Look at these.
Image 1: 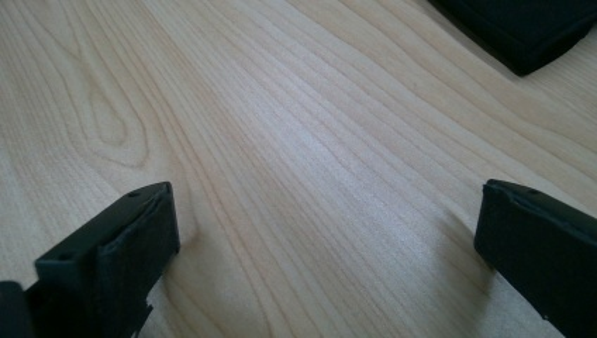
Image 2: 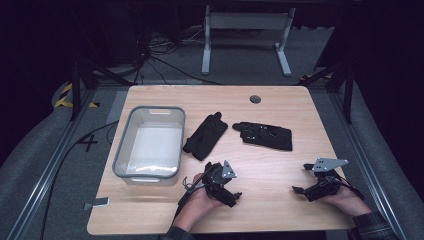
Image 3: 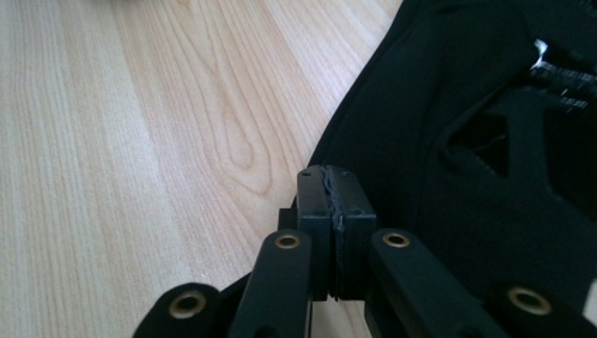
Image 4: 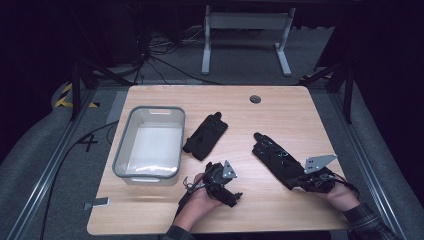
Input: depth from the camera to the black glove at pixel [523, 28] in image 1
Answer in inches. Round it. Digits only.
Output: 5
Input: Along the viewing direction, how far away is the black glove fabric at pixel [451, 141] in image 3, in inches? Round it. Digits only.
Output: 4
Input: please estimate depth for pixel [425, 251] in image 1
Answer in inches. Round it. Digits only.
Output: 4
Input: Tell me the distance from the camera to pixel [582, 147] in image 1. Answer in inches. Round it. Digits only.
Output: 4
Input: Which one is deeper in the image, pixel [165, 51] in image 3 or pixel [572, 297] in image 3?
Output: pixel [165, 51] in image 3
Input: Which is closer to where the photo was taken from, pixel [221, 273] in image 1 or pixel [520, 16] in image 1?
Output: pixel [221, 273] in image 1
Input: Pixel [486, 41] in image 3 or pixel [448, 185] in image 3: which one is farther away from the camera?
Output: pixel [486, 41] in image 3
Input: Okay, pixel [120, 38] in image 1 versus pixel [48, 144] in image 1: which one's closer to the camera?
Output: pixel [48, 144] in image 1
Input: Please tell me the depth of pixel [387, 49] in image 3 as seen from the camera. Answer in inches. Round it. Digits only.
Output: 6
